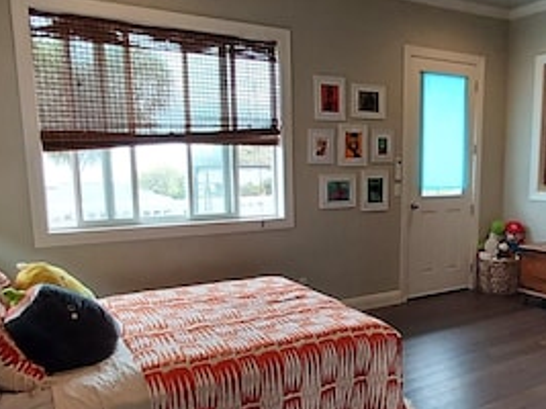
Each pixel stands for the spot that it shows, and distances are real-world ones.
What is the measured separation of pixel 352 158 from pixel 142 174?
63.5 inches

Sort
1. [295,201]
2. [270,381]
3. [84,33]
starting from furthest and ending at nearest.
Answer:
[295,201] → [84,33] → [270,381]

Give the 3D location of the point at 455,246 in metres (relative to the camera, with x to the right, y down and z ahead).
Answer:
(1.74, 0.40, 4.74)

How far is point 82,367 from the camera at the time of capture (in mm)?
2138

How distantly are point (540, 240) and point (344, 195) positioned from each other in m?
1.98

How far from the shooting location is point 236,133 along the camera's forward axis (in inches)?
148

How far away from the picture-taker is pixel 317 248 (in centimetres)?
415

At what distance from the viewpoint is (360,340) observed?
7.68ft

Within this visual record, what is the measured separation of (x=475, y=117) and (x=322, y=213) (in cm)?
181

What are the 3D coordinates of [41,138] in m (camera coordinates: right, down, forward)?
(-1.32, -0.38, 3.31)

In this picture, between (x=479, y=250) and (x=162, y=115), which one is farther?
(x=479, y=250)

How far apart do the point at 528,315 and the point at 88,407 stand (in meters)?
3.37

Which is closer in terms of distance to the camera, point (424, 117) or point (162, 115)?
point (162, 115)

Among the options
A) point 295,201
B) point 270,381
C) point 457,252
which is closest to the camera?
point 270,381

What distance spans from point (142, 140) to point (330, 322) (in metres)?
1.80

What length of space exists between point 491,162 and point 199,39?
2918mm

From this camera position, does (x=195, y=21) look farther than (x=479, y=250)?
No

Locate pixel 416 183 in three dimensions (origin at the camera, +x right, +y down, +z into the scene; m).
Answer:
(1.29, -0.19, 4.50)

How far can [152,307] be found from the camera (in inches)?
114

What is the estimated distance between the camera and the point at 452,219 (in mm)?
4696

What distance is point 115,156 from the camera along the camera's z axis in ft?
11.6

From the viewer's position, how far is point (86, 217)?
3.50 meters

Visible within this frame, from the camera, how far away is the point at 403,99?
4.35 meters
